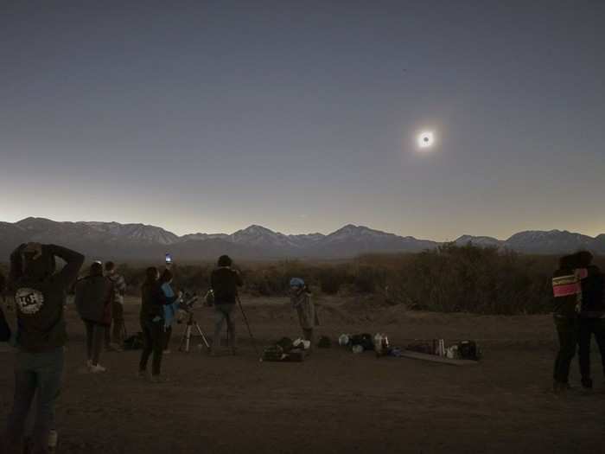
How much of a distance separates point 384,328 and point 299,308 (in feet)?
16.6

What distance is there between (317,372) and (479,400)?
3.33 meters

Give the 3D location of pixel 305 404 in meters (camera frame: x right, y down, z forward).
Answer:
(0.04, 2.62, 7.38)

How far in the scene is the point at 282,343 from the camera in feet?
38.9

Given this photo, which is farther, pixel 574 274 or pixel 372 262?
pixel 372 262

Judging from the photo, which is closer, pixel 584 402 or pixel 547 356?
pixel 584 402

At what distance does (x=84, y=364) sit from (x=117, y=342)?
255cm

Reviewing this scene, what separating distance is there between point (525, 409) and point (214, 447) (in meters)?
4.37

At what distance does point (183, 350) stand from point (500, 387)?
25.1 ft

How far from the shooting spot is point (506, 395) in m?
7.85

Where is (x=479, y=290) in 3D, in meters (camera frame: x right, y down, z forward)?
(6.86, 2.45, 19.34)

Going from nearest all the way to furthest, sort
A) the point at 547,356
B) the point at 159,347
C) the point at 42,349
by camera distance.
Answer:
the point at 42,349 < the point at 159,347 < the point at 547,356

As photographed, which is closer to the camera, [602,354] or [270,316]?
[602,354]

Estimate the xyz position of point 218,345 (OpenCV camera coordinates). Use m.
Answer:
(-1.99, 2.79, 11.76)

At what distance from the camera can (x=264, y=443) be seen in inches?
225

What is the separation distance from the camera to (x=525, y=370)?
9.94m

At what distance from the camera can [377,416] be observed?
672cm

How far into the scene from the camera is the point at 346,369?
1012 centimetres

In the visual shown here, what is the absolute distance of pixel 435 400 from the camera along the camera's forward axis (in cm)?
754

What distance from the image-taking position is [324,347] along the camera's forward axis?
12.9 m

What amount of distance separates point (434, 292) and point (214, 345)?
1093cm

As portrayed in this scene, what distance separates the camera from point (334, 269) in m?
31.5

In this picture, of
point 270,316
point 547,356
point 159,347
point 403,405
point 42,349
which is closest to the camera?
point 42,349
